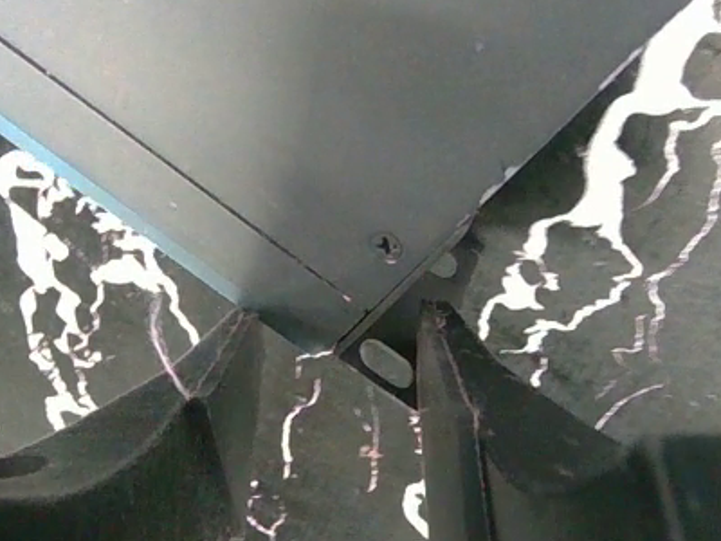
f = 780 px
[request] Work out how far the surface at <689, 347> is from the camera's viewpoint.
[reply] 169 mm or so.
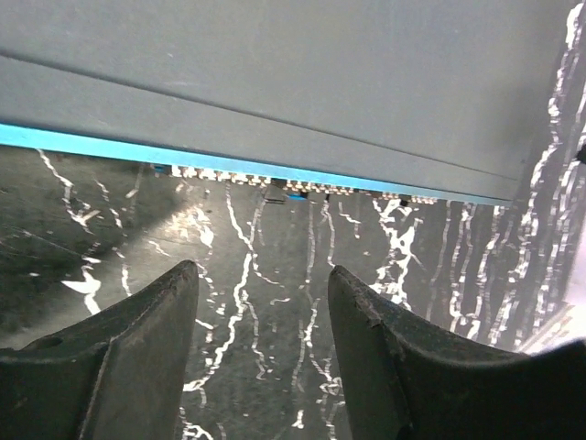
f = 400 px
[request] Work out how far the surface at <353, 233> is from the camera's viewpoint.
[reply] 262 mm or so.
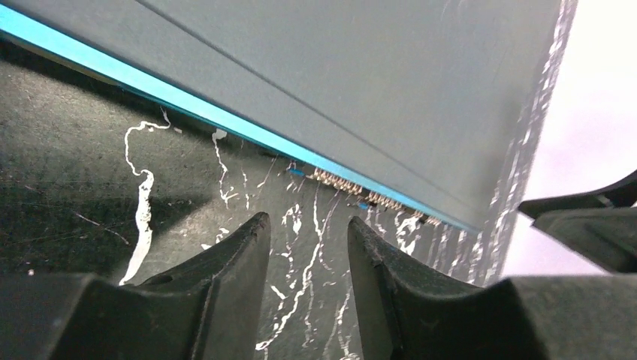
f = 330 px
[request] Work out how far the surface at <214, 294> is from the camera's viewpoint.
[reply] 70 mm or so.
